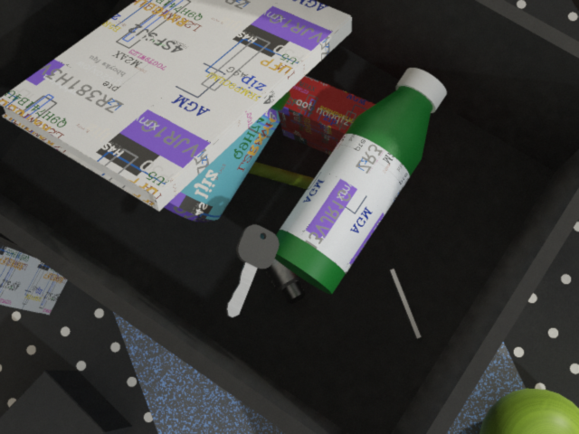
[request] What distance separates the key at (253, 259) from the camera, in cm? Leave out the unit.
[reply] 45.3
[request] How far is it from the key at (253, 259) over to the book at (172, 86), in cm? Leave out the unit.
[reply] 11.0
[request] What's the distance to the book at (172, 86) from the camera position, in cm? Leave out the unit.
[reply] 43.8
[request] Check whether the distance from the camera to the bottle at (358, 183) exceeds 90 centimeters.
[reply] no
